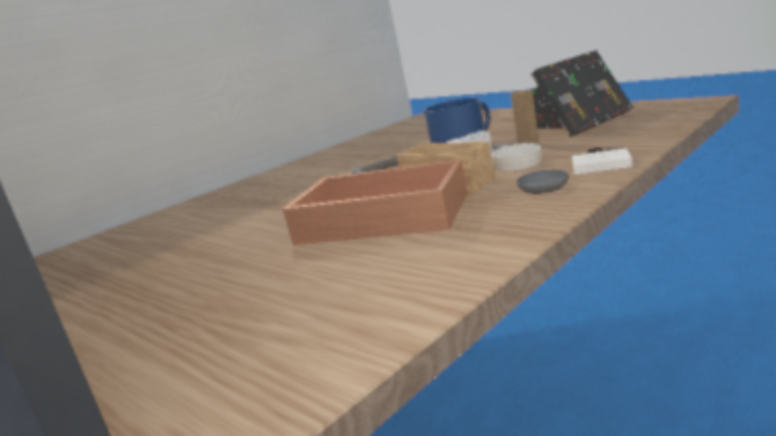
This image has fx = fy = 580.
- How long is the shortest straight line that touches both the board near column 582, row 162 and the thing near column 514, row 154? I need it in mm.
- Roughly 50 millimeters.
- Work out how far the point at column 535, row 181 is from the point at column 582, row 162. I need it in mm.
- Roughly 63 millimeters.
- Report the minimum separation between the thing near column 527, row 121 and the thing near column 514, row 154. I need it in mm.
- Roughly 46 millimeters.
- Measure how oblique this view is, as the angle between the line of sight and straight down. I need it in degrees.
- Roughly 72°.
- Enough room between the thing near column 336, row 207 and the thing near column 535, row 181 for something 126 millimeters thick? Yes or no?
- No.
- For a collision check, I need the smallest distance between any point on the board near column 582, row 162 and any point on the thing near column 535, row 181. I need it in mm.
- Roughly 23 millimeters.
